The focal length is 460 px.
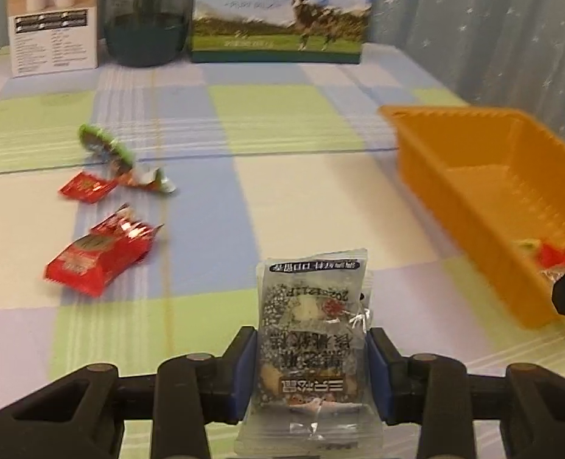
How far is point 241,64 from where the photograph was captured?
2.127ft

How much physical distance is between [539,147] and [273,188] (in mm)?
312

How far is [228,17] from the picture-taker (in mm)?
608

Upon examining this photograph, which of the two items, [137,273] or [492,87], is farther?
[492,87]

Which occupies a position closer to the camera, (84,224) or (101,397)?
(101,397)

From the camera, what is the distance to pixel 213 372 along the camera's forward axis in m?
0.101

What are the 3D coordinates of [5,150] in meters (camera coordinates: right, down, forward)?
(-0.298, -0.084, 0.417)

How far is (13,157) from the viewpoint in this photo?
16.10 inches

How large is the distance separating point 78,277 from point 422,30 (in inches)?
35.64

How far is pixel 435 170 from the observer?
0.354 metres

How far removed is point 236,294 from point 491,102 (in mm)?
1116

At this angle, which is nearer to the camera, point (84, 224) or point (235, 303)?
point (235, 303)

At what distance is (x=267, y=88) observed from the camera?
58.9cm

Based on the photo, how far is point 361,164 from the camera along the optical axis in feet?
1.526

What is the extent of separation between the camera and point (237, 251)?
13.69 inches

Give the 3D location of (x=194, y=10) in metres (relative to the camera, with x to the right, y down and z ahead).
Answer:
(-0.130, -0.311, 0.589)

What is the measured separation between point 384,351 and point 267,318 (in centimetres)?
4.9
